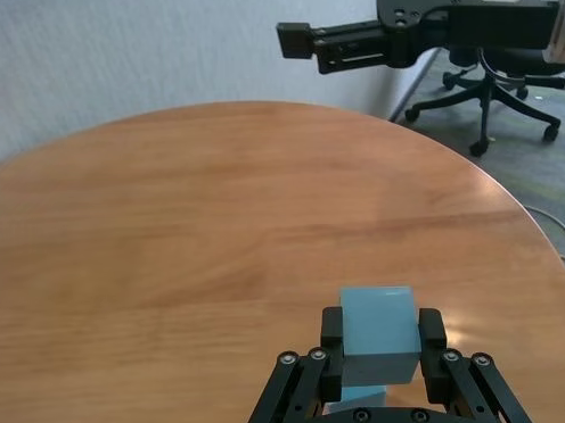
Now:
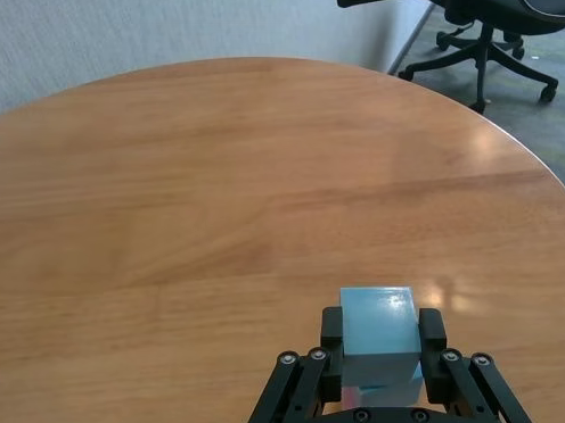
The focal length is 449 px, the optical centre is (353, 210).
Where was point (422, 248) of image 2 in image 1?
[401, 280]
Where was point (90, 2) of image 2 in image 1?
[115, 51]
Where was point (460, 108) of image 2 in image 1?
[447, 152]
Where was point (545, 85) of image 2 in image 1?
[548, 125]
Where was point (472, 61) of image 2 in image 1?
[476, 101]
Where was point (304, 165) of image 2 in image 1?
[300, 202]
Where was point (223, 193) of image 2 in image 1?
[225, 226]
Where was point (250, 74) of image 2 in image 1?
[255, 117]
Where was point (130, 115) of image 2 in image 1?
[145, 153]
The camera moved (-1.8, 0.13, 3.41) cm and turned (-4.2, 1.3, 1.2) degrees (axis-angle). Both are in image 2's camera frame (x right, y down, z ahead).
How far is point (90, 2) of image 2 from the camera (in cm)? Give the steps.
In image 1: (115, 51)
Lens distortion: small
Corrected for the turn = (115, 51) rotated by (4.2, -1.3, -1.2) degrees = (91, 16)
Shift in y = 16 - 2 = 14 px
Pixels from centre = 16 - 210 = -194 px
Depth = (focal length · move down - pixels from centre · move ahead) / shift = (449 · 0.13 - (-194) · 3.41) / 14 = (58.37 - (-661.54)) / 14 = 719.91 / 14 = 51.4 cm
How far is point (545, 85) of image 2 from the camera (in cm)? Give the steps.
In image 1: (548, 125)
Lens distortion: small
Corrected for the turn = (548, 125) rotated by (4.2, -1.3, -1.2) degrees = (537, 87)
Shift in x = 537 - 545 = -8 px, too small to triangulate
Depth by eye ≈ 188.1 cm
